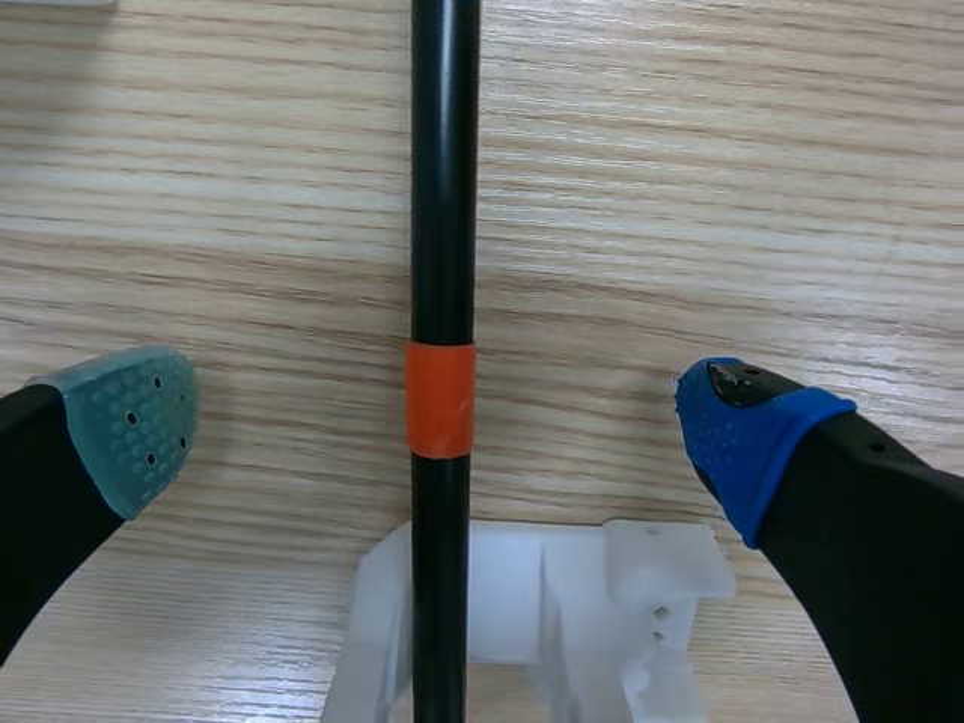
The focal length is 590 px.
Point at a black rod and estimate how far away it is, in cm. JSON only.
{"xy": [440, 372], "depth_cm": 10.7}
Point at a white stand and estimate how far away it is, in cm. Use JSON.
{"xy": [591, 606], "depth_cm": 12.9}
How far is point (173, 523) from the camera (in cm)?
15.0
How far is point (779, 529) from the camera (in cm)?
8.9
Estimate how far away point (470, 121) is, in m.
0.10
